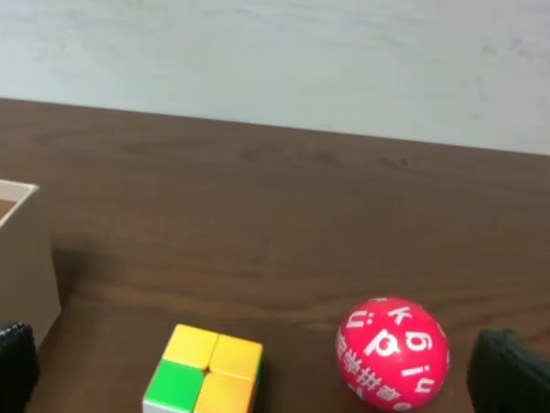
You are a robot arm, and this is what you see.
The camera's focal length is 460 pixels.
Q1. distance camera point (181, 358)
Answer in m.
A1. 0.231

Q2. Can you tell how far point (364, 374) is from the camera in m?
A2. 0.254

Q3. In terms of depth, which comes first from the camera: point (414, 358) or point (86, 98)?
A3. point (414, 358)

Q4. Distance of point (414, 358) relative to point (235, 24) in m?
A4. 0.438

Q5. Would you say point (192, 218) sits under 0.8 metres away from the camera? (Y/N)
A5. Y

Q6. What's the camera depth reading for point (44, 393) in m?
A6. 0.257

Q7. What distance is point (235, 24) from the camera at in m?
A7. 0.544

